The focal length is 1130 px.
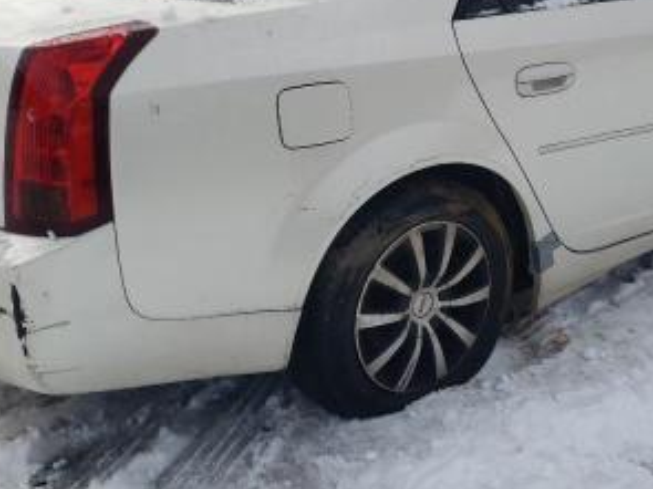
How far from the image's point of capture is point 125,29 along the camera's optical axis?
2.67 m

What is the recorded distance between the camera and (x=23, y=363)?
108 inches

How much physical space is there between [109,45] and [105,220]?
0.40 meters

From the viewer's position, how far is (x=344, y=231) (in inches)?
118

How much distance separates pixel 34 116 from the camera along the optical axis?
2.61 meters

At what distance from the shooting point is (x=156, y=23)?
8.92ft

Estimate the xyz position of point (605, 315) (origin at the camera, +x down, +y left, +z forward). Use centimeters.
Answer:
(24, -96, 384)

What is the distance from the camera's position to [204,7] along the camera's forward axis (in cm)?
284

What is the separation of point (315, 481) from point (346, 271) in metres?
0.55

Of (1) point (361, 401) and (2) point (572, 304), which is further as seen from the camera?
(2) point (572, 304)

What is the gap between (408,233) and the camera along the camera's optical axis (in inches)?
121

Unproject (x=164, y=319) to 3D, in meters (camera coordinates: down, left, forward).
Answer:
(0.18, 0.39, 2.79)

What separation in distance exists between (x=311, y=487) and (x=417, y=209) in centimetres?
78

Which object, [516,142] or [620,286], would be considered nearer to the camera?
[516,142]

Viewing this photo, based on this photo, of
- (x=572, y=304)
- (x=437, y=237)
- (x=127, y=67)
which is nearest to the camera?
(x=127, y=67)

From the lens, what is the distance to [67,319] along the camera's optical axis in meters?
2.68

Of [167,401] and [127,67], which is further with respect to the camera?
[167,401]

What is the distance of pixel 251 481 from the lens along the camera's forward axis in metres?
3.01

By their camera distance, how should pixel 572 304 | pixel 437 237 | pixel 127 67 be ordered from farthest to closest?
pixel 572 304 → pixel 437 237 → pixel 127 67

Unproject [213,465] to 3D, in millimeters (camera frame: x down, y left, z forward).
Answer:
(582, 294, 3088)

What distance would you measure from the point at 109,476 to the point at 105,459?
9 cm

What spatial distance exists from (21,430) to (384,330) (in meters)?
1.04

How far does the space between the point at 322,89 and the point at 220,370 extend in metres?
0.77
